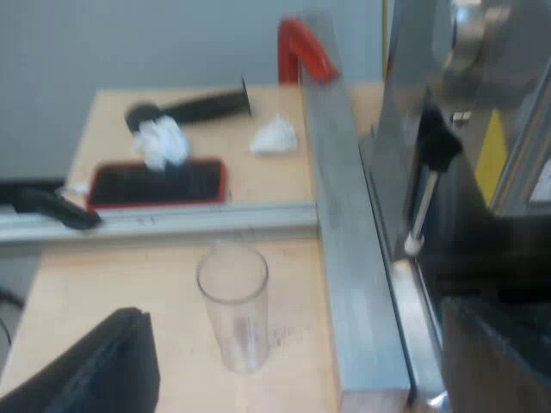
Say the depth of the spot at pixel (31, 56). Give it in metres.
about 1.10 m

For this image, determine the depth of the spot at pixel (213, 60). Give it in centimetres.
about 110 cm

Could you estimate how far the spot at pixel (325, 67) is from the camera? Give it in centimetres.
about 62 cm

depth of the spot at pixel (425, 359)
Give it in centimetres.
about 39 cm

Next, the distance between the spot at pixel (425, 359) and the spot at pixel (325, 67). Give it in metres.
about 0.37 m

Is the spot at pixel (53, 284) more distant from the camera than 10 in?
yes

